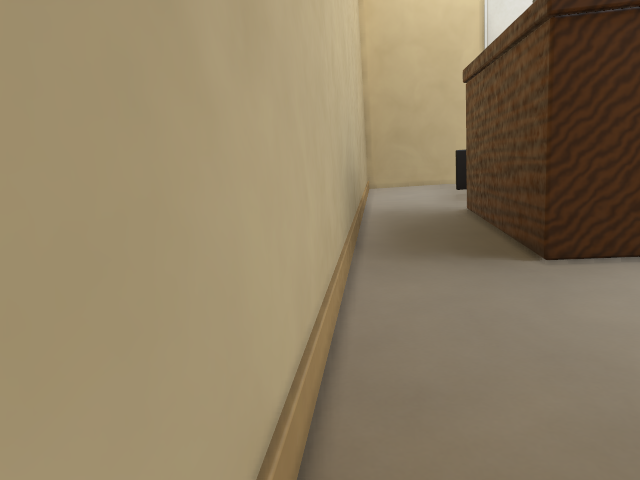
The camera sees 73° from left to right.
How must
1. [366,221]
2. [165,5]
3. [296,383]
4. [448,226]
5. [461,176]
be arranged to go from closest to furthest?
1. [165,5]
2. [296,383]
3. [448,226]
4. [366,221]
5. [461,176]

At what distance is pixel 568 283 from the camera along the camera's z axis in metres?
1.22

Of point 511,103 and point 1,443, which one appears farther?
point 511,103

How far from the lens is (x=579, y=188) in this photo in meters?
1.40

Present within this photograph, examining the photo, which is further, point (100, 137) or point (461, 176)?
point (461, 176)

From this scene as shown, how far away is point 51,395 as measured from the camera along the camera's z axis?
0.587ft

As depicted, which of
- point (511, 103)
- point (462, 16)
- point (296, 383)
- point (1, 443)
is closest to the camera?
point (1, 443)

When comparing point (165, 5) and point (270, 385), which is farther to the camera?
point (270, 385)

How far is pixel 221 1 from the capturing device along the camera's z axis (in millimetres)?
403

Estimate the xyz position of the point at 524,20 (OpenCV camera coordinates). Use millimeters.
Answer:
(712, -764, 1506)

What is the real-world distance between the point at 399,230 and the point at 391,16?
3144 millimetres

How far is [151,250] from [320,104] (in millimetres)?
891

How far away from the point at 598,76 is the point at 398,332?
1043 mm

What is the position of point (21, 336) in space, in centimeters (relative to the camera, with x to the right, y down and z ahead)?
(-11.4, 3.7, 16.6)

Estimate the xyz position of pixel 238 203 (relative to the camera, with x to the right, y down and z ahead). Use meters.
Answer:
(-0.080, -0.036, 0.424)

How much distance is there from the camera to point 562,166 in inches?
54.91

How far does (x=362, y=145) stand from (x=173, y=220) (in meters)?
3.55

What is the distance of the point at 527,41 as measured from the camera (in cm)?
152.9

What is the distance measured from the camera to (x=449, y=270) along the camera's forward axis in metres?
1.44

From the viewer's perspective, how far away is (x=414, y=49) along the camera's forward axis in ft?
14.56

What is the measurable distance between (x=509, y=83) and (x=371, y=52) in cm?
305.0

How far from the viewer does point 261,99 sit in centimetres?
52.7

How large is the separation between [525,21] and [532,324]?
110.6cm
